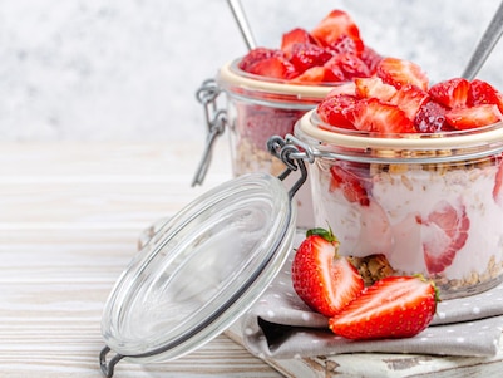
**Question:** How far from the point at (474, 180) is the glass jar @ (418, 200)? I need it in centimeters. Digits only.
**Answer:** 2.9

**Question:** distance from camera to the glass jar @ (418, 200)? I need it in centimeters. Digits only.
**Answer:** 77.7

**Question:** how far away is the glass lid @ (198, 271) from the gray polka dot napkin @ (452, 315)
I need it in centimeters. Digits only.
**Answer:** 13.0

